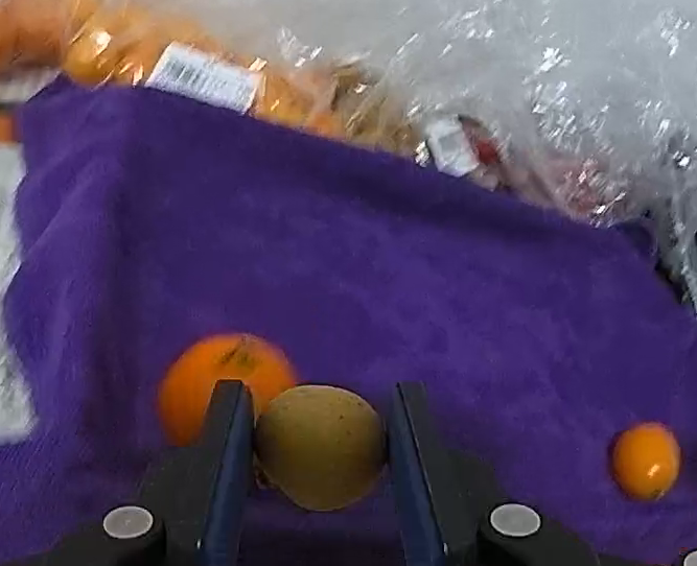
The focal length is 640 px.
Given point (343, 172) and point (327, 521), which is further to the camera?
point (343, 172)

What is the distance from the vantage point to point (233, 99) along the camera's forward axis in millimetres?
330

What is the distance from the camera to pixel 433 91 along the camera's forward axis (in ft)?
1.279

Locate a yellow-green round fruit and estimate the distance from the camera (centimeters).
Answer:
[321, 447], 11.3 centimeters

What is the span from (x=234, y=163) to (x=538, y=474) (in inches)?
7.80

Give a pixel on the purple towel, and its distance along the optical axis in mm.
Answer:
(381, 275), 311 mm

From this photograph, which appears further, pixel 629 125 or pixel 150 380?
pixel 629 125

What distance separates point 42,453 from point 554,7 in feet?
1.334

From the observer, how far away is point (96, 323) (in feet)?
0.584

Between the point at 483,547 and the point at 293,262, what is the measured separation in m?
0.219

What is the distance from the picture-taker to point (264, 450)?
0.383 ft

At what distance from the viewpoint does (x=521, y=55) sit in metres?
0.421

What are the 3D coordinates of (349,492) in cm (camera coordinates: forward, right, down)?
(11.6, 0.0, 3.9)

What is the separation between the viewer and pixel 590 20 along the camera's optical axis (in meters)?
0.374

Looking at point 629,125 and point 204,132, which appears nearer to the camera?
point 204,132

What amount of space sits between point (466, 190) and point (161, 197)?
0.174 metres

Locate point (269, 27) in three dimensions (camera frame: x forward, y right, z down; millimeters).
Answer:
(363, -47, -153)

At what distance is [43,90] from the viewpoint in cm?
29.2

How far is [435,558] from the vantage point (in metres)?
0.075
